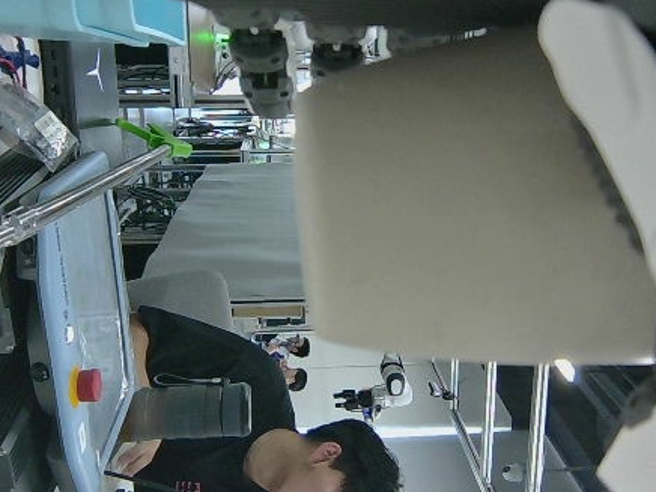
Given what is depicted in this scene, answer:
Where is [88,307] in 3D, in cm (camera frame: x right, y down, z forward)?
(-23.0, 5.9, 67.6)

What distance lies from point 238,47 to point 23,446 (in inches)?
21.65

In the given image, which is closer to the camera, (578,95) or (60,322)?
(578,95)

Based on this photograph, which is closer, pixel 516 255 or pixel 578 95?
pixel 578 95

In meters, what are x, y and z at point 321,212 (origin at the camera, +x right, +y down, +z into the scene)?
(-0.001, -0.006, 0.119)

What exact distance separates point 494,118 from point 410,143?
0.045ft

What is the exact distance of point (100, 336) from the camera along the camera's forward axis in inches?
27.96

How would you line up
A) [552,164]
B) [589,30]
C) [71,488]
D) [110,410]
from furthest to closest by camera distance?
[110,410] → [71,488] → [552,164] → [589,30]

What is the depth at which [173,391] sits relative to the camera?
990mm

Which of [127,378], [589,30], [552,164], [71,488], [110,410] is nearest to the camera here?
[589,30]

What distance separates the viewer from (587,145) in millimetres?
100

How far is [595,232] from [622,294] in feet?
0.035

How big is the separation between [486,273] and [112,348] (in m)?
0.699

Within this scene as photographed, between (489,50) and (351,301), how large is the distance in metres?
0.048

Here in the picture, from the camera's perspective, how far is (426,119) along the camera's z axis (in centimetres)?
11.1

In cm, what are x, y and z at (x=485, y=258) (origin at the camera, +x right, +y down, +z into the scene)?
(2.5, 0.2, 11.0)

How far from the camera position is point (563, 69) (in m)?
0.080

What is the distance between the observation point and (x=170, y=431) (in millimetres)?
975

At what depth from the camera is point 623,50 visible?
0.073 meters

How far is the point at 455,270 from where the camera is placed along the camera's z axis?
11.2 cm

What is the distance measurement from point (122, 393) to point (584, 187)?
0.753 metres

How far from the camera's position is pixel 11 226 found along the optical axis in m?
0.462

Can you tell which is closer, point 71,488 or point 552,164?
point 552,164
